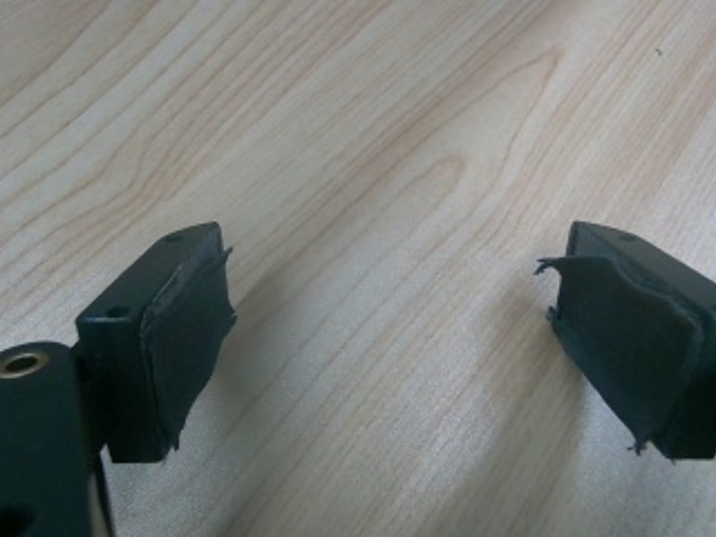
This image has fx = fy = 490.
### Is the surface at (148, 368) less than 0.092 m from the camera? (yes/no)
yes

### how far away is the surface at (253, 171) from the surface at (582, 300)
About 0.081 m.

### I want to know how far the surface at (240, 365) is from the camera.
Its depth is about 0.102 m.

### How far into the scene is the surface at (253, 171), counting from the camera?
The camera is 0.122 m from the surface at (253, 171).

### Who's farther from the camera here, the surface at (582, 300) or the surface at (220, 79)?
The farther one is the surface at (220, 79).

### what is distance of the surface at (365, 233) to the camera
The camera is 0.115 m from the surface at (365, 233).

### What distance is the surface at (486, 200) from the camera at?
0.119 m.

